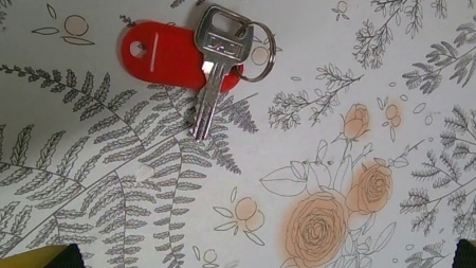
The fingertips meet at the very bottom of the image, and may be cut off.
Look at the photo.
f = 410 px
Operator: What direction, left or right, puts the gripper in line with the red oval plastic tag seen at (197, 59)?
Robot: left
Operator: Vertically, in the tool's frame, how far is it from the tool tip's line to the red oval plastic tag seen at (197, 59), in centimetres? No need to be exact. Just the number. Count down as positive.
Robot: -2
